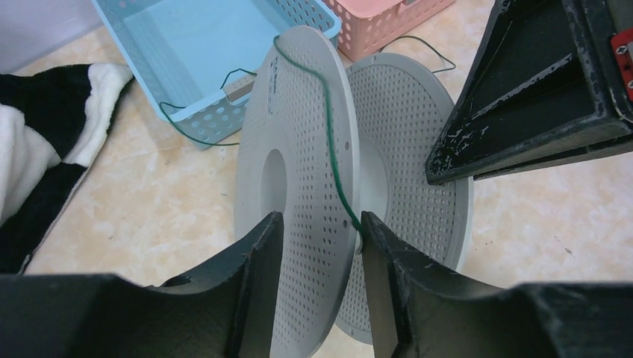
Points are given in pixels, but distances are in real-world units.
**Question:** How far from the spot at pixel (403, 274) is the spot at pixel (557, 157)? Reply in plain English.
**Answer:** The spot at pixel (557, 157) and the spot at pixel (403, 274) sit about 9.1 centimetres from each other.

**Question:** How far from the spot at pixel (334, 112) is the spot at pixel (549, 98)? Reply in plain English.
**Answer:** The spot at pixel (549, 98) and the spot at pixel (334, 112) sit about 8.2 centimetres from each other.

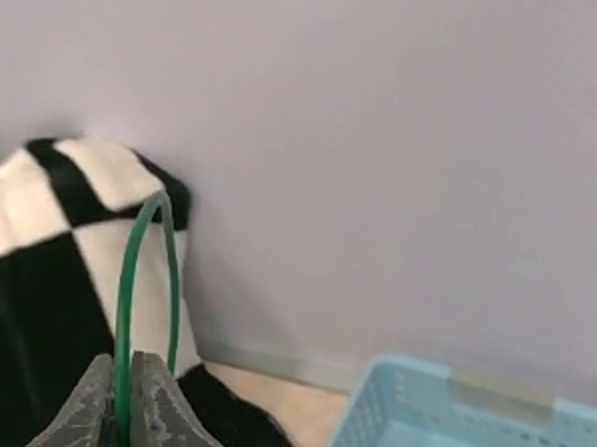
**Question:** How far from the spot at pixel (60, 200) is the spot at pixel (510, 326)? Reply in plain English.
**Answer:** The spot at pixel (510, 326) and the spot at pixel (60, 200) sit about 39.1 centimetres from each other.

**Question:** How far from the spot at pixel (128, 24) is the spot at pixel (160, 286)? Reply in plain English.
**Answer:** The spot at pixel (160, 286) and the spot at pixel (128, 24) sit about 23.7 centimetres from each other.

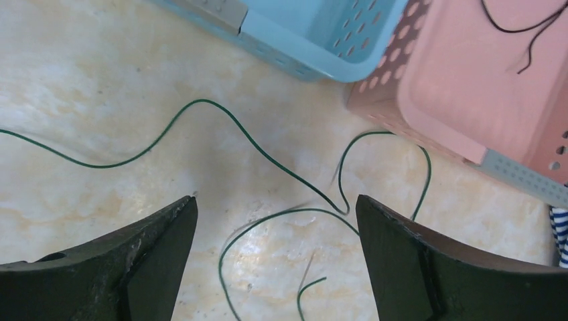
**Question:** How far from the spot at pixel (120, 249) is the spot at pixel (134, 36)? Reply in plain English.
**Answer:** The spot at pixel (134, 36) and the spot at pixel (120, 249) sit about 16.4 centimetres from each other.

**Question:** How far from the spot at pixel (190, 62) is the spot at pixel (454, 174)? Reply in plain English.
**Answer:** The spot at pixel (454, 174) and the spot at pixel (190, 62) sit about 23.9 centimetres from each other.

